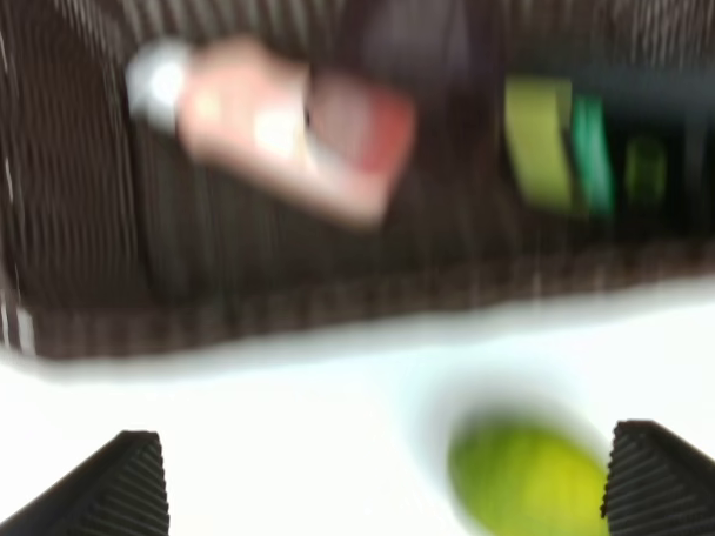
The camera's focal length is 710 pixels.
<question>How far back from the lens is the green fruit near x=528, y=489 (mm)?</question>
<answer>250 millimeters</answer>
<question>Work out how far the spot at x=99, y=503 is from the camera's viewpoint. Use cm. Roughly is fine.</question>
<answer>9 centimeters</answer>
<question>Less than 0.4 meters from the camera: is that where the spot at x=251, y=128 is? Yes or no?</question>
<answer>Yes</answer>
